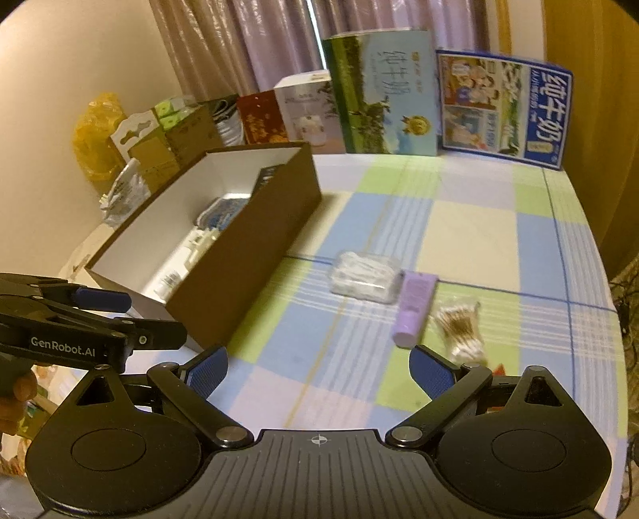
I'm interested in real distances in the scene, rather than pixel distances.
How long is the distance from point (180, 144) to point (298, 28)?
833mm

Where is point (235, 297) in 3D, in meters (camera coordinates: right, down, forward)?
(-0.106, 0.029, 0.363)

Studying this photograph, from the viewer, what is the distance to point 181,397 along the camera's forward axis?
0.226 ft

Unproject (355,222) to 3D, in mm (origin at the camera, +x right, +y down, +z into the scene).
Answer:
(56, -82, 471)

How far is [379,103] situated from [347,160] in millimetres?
149

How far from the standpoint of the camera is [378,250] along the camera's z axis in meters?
0.418

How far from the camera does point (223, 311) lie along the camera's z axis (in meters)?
0.346

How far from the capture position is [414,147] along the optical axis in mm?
562

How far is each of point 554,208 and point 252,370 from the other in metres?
0.543

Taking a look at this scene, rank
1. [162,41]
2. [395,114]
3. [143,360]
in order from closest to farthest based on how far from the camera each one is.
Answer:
[143,360], [395,114], [162,41]

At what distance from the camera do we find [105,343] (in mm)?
106

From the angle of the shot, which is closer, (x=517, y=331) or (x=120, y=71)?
(x=517, y=331)

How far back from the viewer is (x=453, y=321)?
296 millimetres

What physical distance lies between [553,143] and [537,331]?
16.60 inches

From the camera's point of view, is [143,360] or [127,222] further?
[127,222]

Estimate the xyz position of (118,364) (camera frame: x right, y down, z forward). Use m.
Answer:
(-0.093, 0.041, 0.110)

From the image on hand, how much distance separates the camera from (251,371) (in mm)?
329

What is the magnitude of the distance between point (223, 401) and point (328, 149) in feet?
1.835

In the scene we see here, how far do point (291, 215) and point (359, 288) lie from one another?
162mm

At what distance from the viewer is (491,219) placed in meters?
0.410

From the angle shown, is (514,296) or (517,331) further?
(514,296)

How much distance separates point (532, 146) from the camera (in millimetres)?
456

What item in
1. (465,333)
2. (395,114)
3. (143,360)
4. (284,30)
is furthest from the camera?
(284,30)
